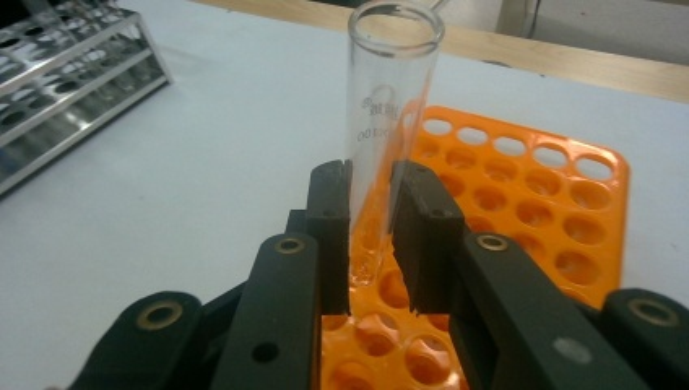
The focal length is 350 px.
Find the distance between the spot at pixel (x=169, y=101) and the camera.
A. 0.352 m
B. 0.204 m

A

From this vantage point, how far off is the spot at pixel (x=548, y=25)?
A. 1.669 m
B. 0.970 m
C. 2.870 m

A

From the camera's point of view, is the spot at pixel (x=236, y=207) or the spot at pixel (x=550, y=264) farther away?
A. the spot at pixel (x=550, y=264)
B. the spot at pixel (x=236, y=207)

B

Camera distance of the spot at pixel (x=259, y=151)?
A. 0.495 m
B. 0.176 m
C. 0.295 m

C

